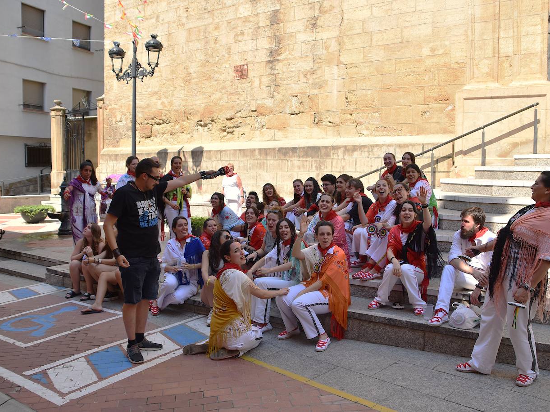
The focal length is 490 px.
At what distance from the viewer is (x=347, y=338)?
17.2 ft

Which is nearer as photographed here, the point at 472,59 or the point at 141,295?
the point at 141,295

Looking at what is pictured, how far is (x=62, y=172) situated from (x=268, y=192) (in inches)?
604

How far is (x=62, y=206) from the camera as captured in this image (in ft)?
42.7

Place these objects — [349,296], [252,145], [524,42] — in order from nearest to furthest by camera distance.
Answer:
[349,296] < [524,42] < [252,145]

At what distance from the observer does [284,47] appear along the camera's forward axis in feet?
42.0

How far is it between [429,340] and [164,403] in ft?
8.33

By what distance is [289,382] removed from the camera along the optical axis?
425 cm

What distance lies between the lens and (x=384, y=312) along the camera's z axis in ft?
16.8

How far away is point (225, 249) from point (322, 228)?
1070mm

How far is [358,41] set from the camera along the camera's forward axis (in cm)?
1158

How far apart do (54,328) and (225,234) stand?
253 centimetres

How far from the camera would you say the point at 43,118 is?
2470cm

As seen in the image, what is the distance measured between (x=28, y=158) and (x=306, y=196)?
20793 mm

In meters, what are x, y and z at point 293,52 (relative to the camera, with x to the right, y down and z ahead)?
(0.48, -3.99, 12.63)

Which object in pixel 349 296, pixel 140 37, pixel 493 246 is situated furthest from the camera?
pixel 140 37

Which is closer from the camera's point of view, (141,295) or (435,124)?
(141,295)

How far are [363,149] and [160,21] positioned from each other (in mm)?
8470

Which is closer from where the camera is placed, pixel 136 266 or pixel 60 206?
pixel 136 266

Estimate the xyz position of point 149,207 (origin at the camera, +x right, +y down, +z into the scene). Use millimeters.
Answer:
(-1244, 16, 4836)

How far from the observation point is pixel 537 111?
9.24 m

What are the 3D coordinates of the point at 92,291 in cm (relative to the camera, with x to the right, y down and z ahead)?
(-274, 129, 734)

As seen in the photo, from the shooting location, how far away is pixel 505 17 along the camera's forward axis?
9.58 m
